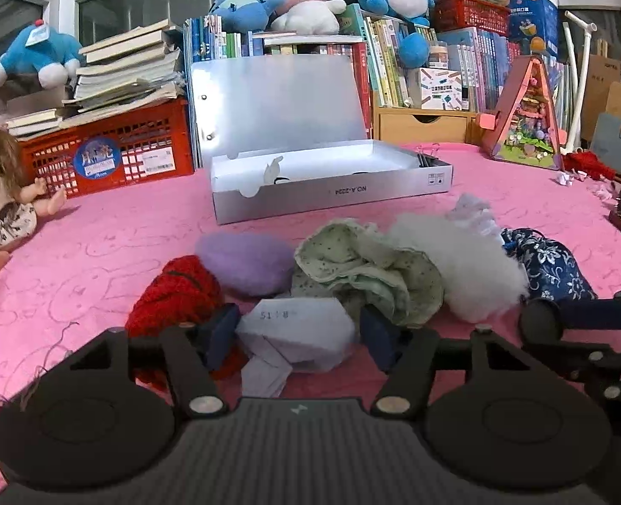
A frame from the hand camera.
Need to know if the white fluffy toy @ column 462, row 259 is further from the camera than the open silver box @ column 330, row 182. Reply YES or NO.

NO

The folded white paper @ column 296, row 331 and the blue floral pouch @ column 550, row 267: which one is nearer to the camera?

the folded white paper

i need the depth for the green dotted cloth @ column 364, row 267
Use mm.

156 mm

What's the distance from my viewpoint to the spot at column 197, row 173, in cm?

53.4 cm

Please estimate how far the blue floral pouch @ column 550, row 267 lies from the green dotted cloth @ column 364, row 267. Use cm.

14.2 cm

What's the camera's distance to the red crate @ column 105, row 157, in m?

0.485 m

